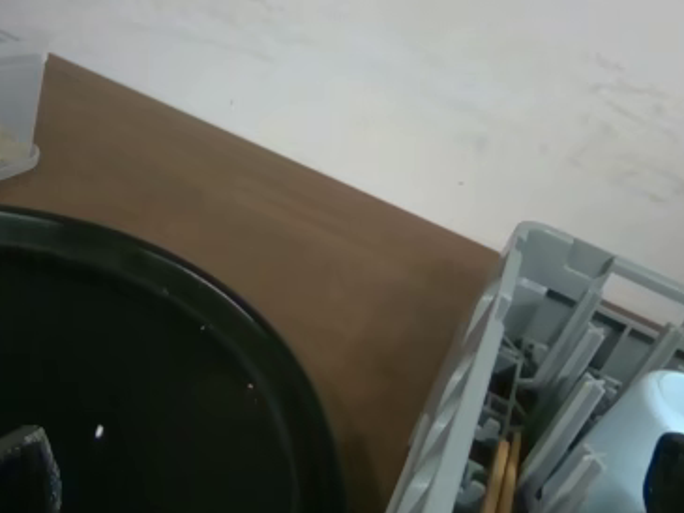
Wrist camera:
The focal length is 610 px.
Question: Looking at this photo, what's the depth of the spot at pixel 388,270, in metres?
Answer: 0.526m

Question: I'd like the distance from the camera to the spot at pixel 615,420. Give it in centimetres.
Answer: 28.4cm

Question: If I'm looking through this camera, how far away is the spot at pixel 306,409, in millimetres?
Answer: 326mm

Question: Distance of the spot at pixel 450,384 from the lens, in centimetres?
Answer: 30.7cm

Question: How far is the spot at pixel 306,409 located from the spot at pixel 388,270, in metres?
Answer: 0.220m

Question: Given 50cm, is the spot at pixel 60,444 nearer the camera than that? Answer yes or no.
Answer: yes

